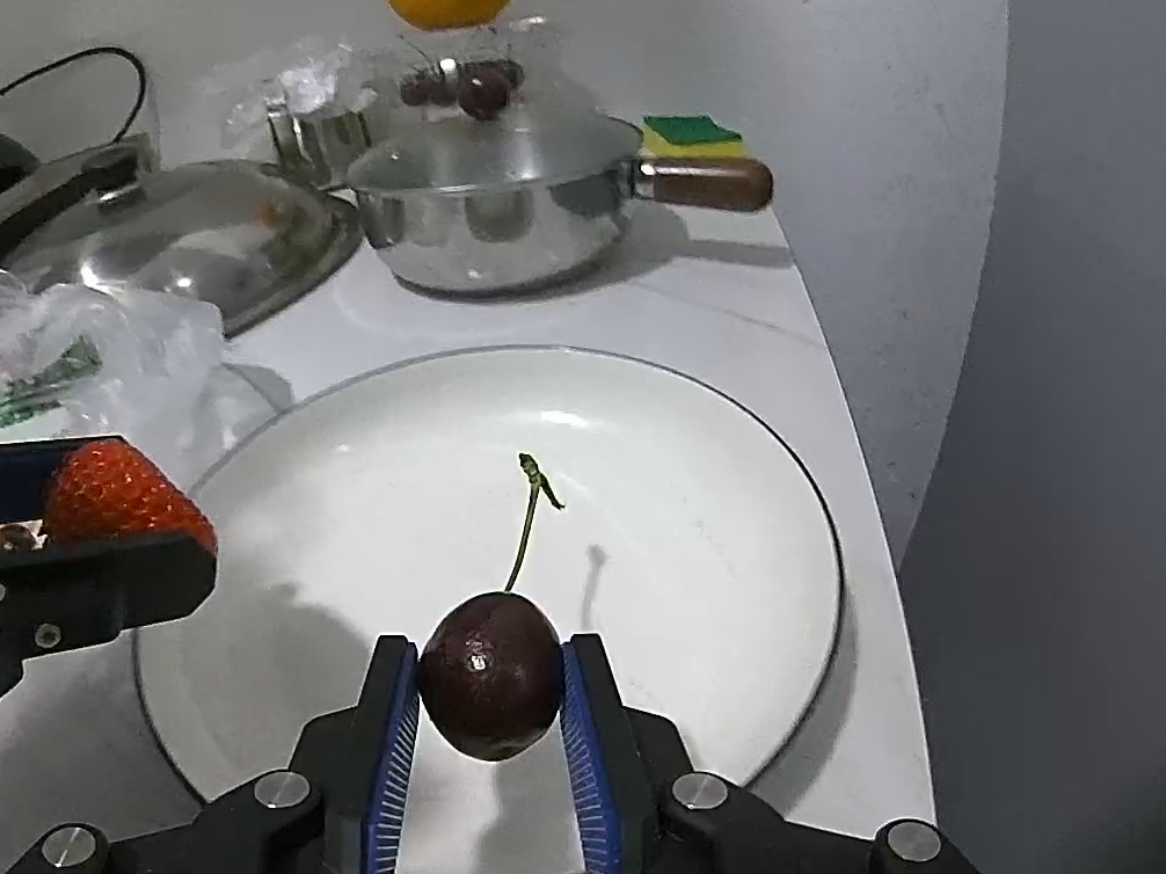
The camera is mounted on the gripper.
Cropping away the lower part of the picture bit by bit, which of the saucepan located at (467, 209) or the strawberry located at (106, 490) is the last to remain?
the saucepan

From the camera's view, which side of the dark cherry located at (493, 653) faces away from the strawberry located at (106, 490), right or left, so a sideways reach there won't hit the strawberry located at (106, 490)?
right

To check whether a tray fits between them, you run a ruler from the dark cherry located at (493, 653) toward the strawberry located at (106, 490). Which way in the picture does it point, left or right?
left

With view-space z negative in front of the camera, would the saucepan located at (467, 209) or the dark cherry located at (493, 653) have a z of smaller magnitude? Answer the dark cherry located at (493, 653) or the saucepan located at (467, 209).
the dark cherry

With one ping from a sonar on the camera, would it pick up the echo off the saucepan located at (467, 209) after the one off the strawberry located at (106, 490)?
yes

